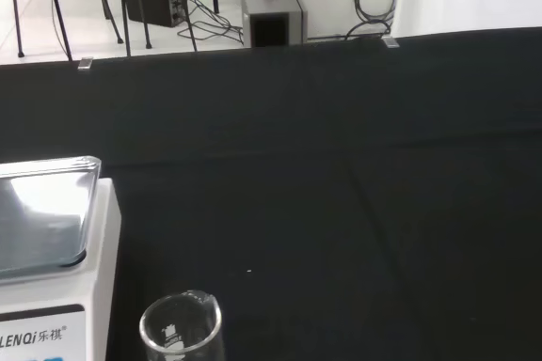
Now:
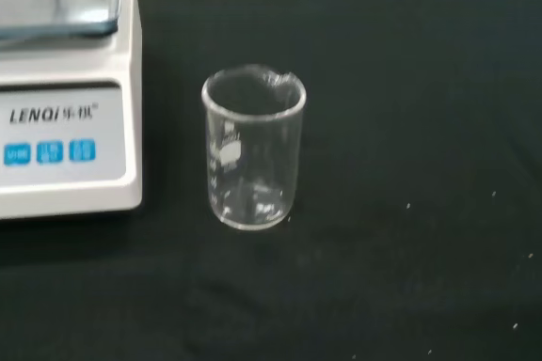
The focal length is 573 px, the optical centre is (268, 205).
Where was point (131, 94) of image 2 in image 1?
[92, 314]
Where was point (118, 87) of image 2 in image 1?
[82, 309]
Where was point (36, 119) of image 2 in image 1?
[18, 343]
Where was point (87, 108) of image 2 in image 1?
[57, 330]
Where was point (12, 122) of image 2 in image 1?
[0, 347]
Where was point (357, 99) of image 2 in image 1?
[295, 276]
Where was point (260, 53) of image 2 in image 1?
[220, 231]
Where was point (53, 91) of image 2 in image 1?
[33, 317]
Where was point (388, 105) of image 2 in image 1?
[321, 281]
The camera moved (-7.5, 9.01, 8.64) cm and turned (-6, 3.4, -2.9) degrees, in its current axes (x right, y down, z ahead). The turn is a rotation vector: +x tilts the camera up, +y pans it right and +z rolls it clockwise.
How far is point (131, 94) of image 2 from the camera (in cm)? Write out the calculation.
Same point in image 1: (92, 314)
Lens distortion: small
With the camera's turn undone = (92, 314) rotated by (6, -3.4, 2.9) degrees = (53, 244)
Disparity in y = 244 − 94 = 150 px
Pixels from centre = 244 − 205 = 39 px
Depth = (focal length × move down − pixels from centre × move ahead) ÷ disparity = (573 × 9.01 − 39 × 8.64) ÷ 150 = (5162.73 − 336.96) ÷ 150 = 4825.77 ÷ 150 = 32.2 cm
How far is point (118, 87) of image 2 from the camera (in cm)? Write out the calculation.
Same point in image 1: (82, 309)
Lens distortion: small
With the camera's turn undone = (82, 309) rotated by (6, -3.4, 2.9) degrees = (43, 239)
Disparity in y = 239 − 87 = 152 px
Pixels from centre = 239 − 205 = 34 px
Depth = (focal length × move down − pixels from centre × move ahead) ÷ disparity = (573 × 9.01 − 34 × 8.64) ÷ 152 = (5162.73 − 293.76) ÷ 152 = 4868.97 ÷ 152 = 32.0 cm
